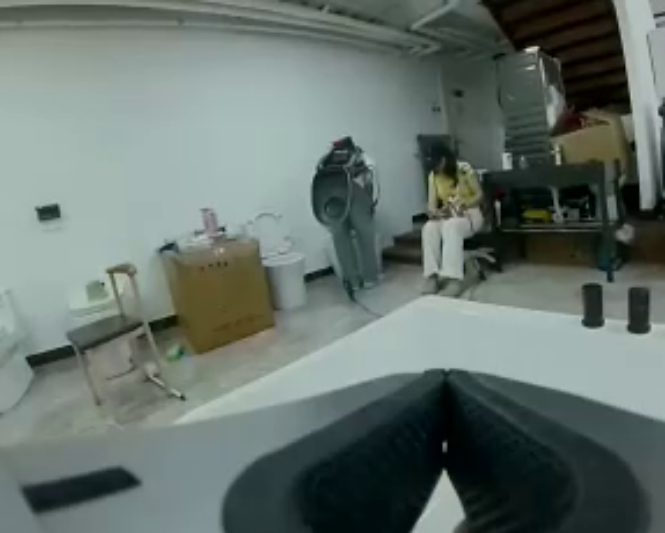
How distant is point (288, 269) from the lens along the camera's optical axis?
301.3cm

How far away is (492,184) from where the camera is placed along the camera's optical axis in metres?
2.633

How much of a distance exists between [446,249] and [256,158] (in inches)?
79.23

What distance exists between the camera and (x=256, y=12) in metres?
2.707

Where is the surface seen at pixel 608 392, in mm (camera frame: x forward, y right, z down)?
(561, 531, 286)

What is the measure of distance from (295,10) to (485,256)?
9.559ft

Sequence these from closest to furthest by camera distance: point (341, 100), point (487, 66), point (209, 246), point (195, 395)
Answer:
point (195, 395), point (209, 246), point (341, 100), point (487, 66)

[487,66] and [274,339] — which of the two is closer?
[274,339]

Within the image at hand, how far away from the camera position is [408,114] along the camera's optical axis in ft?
14.060

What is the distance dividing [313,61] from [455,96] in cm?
232.9

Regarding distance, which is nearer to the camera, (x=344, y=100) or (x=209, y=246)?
(x=209, y=246)

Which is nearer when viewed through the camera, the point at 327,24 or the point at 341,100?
the point at 327,24

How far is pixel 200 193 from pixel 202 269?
3.373ft

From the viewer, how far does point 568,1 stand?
93.10 inches

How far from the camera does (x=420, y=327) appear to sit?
0.949m

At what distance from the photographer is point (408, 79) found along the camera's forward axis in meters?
4.221

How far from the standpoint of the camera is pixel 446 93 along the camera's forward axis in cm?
452.0

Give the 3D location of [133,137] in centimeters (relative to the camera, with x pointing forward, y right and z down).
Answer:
(281.0, -171.0, -98.6)

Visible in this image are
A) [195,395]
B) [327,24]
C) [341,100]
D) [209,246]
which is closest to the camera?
[195,395]

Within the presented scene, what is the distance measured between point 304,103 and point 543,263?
2.912 metres

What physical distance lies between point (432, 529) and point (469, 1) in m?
4.063

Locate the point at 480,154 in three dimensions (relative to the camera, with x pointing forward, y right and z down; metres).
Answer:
(4.749, 2.182, -1.682)

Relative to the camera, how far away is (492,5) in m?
2.864
